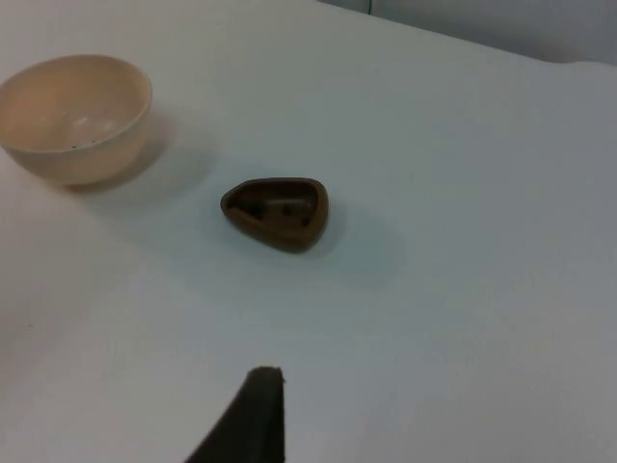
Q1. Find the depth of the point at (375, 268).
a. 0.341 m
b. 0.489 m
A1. b

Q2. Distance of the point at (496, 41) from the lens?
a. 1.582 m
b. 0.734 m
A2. b

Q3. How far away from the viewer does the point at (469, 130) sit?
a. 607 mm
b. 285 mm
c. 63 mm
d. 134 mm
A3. a

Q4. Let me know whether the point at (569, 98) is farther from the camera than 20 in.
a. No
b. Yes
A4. b

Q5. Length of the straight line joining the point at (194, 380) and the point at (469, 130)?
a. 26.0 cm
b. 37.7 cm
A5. b

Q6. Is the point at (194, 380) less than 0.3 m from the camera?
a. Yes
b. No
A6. b

